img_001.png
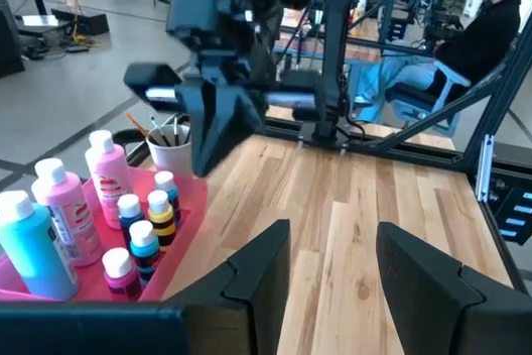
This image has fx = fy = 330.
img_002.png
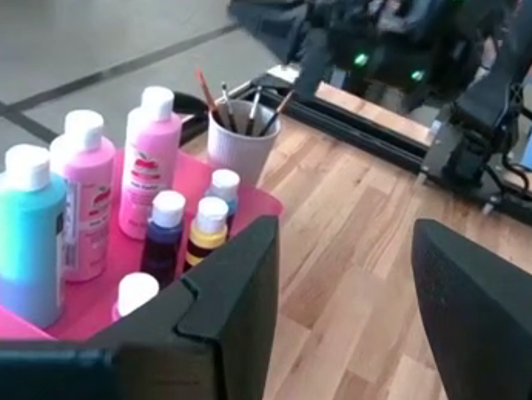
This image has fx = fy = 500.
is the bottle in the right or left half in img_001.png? left
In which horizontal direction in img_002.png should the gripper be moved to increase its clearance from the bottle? right
